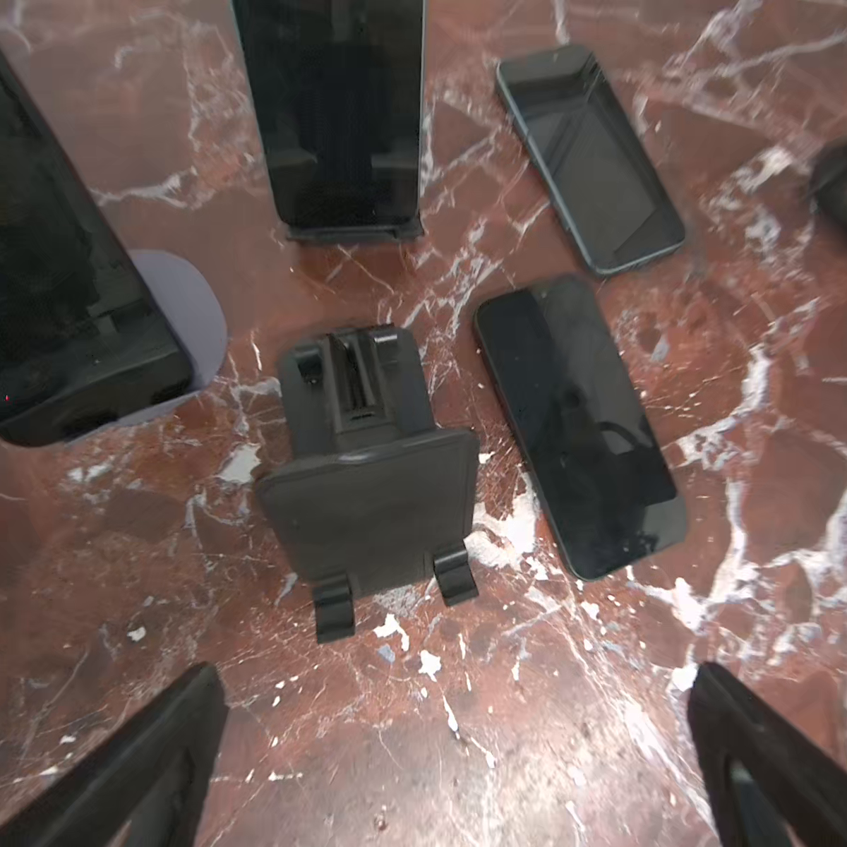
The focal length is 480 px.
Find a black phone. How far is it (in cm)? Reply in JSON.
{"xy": [329, 54], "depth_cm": 18.7}
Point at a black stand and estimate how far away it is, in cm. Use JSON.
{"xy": [385, 519], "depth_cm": 16.5}
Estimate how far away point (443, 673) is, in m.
0.219
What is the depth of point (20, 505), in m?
0.210
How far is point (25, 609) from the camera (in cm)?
20.1
